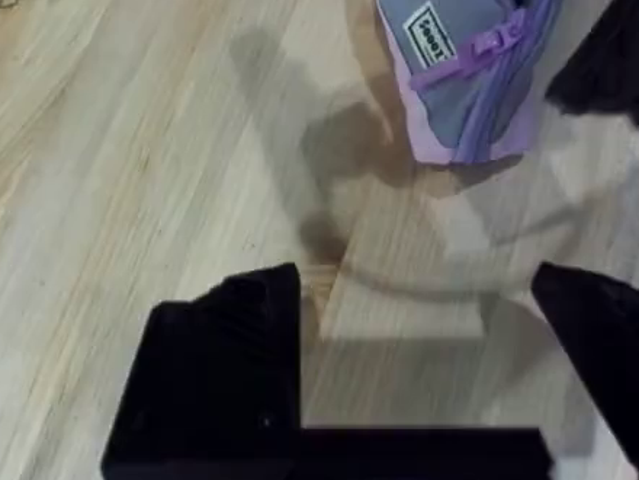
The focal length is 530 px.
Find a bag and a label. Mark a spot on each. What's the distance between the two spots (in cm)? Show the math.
Bag: at (469, 22), depth ≈ 27.1 cm
Label: at (432, 44), depth ≈ 28.1 cm
Offset across the image ≈ 1.8 cm
Depth offset = 28.1 - 27.1 = 1.0 cm
Distance = sqrt(offset across the image^2 + depth offset^2) = sqrt(1.8^2 + 1.0^2) = 2.1 cm
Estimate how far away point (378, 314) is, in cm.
30.8
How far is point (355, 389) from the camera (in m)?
0.30
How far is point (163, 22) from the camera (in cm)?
38.0
